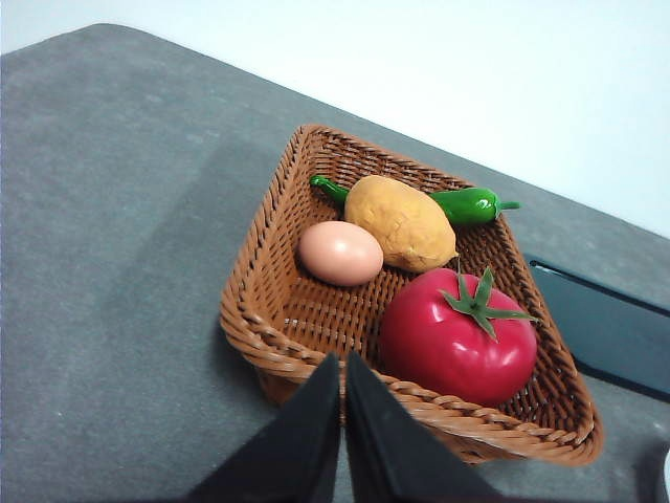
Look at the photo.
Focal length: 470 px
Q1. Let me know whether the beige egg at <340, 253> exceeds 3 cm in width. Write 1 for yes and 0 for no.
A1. 1

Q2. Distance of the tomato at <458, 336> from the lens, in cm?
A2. 23.6

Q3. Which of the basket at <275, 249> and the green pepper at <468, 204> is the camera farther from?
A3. green pepper

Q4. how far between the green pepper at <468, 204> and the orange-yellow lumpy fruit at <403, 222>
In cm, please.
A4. 8.6

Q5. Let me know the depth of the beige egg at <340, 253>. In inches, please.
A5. 12.2

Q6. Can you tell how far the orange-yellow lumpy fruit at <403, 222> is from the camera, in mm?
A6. 345

